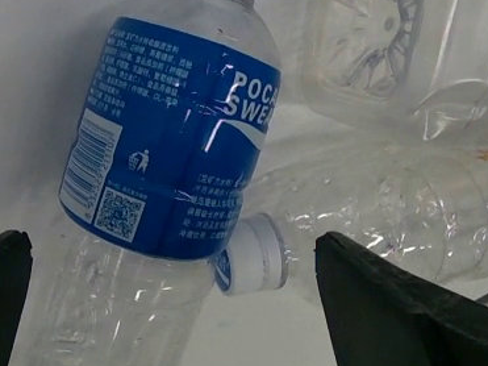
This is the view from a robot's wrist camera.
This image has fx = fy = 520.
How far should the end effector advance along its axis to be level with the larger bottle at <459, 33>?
about 5.4 centimeters
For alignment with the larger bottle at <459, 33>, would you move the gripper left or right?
right
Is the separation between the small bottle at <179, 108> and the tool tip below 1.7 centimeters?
no
